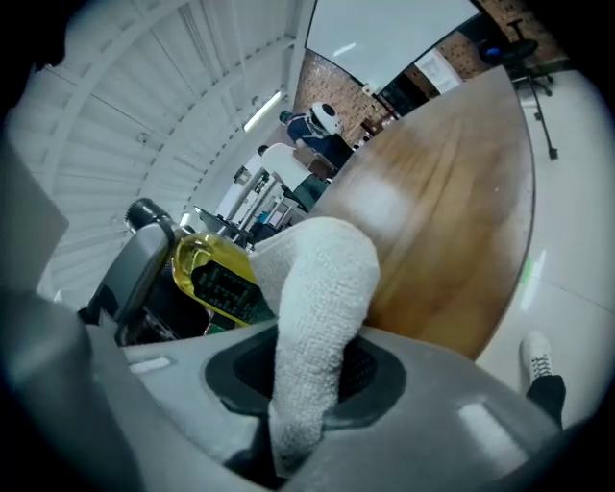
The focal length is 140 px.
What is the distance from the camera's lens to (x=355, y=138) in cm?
315.6

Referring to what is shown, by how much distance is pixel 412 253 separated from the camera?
0.104 meters

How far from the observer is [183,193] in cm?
246.9

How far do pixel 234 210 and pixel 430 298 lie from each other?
3845 mm

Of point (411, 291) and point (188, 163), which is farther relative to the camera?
point (188, 163)

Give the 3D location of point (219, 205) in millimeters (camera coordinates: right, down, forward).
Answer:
(-2657, -1255, 3801)

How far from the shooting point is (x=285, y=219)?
302.5 centimetres

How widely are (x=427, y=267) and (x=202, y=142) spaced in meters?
3.525

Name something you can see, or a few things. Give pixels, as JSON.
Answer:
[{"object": "white cloth", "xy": [325, 279]}]

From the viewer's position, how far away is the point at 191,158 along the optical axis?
2058 mm

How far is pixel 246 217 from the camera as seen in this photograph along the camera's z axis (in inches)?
125.29

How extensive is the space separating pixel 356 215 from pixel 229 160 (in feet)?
13.582

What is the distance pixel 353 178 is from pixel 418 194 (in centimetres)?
26.4

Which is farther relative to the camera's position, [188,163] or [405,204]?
[188,163]

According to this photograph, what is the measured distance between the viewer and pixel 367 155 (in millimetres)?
370

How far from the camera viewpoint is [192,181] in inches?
99.84

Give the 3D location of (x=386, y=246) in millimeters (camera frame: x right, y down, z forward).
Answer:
(77, -1, 134)
